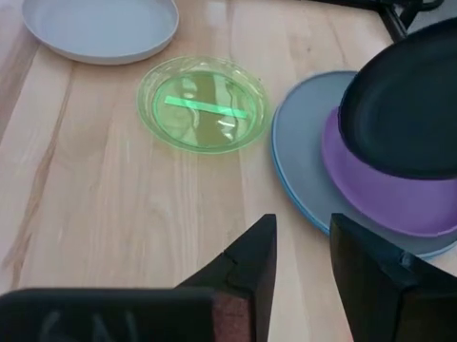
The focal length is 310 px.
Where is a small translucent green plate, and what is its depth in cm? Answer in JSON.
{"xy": [204, 109], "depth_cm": 37.4}
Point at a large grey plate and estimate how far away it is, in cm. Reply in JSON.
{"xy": [313, 98], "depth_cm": 40.8}
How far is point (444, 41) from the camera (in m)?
0.31
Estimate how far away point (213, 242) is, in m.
0.29
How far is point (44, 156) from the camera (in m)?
0.30
